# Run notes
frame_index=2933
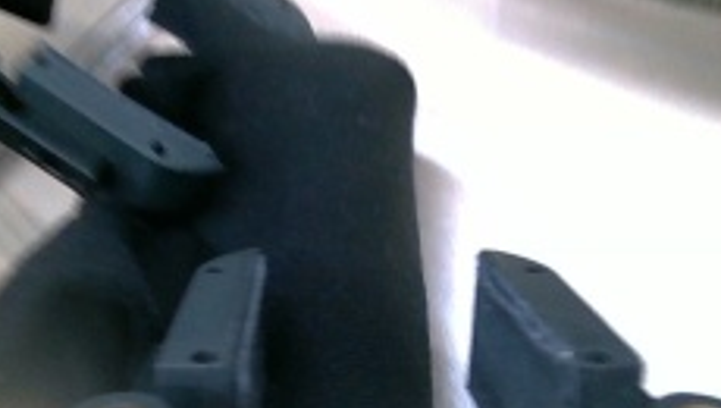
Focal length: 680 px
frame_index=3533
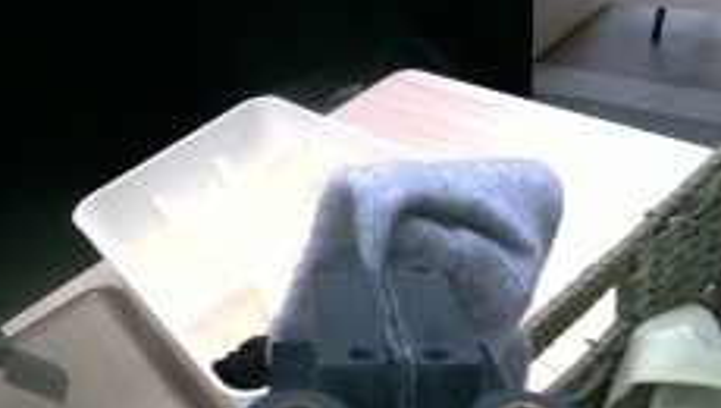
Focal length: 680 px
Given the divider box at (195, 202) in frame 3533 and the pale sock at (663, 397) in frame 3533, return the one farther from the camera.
the divider box

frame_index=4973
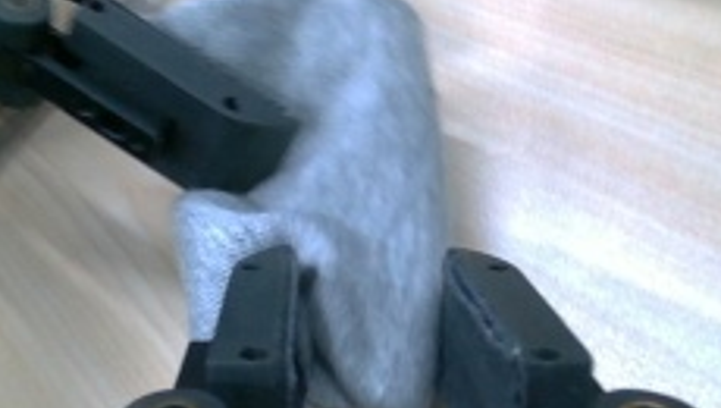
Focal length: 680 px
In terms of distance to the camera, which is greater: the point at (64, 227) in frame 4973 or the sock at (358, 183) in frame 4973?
the point at (64, 227) in frame 4973

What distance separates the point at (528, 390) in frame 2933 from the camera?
approximately 8.0 cm

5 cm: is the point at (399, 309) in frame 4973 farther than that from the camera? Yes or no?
yes

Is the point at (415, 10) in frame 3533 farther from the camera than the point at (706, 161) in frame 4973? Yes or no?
yes

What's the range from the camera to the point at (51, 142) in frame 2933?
approximately 10.9 cm

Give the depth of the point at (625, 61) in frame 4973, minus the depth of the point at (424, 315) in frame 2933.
3.4 cm

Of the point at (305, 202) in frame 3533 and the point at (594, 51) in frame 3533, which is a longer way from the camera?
the point at (594, 51) in frame 3533

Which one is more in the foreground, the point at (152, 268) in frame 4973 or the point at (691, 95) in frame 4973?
the point at (691, 95) in frame 4973

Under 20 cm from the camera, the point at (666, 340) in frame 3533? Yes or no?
no

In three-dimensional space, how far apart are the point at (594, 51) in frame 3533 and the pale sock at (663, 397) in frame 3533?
approximately 188.8 cm

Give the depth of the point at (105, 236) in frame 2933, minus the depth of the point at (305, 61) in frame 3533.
-147.9 cm

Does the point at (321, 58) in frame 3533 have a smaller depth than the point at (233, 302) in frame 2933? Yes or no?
no

